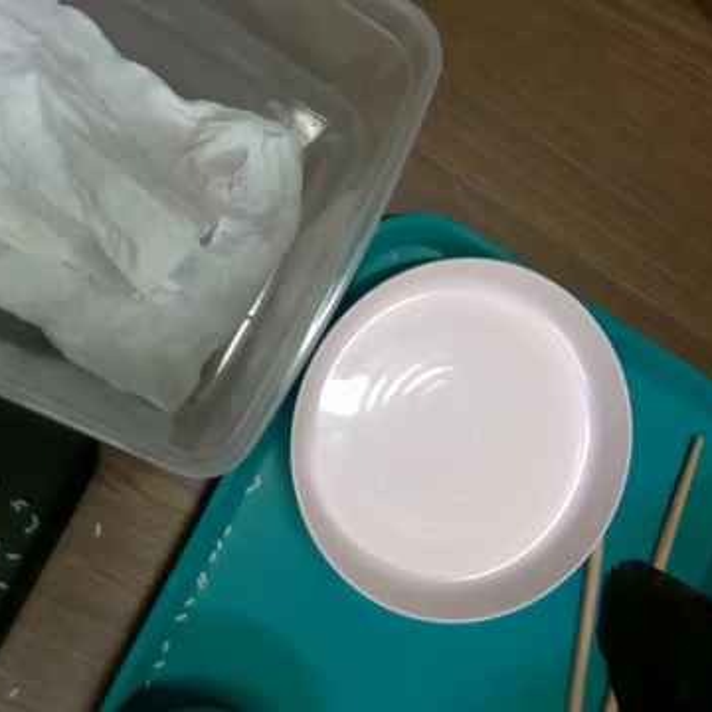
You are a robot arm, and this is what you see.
<question>Compute the distance from the fingertips to the white napkin seen at [89, 190].</question>
<answer>The white napkin seen at [89, 190] is located 200 millimetres from the end effector's fingertips.</answer>
<question>Do we move right or left to line up with the teal tray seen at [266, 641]?</question>
<answer>Compared with the jaws, the teal tray is off to the left.</answer>
<question>Compute the depth of the teal tray in camera coordinates.</question>
<answer>The teal tray appears at a camera distance of 334 millimetres.</answer>
